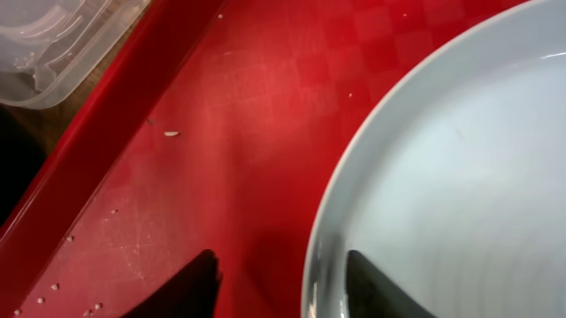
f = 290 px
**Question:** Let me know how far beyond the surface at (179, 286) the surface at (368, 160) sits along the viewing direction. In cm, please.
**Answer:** 3.0 cm

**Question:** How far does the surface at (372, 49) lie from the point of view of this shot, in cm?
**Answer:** 10.8 cm

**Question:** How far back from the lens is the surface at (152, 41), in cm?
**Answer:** 10.9 cm

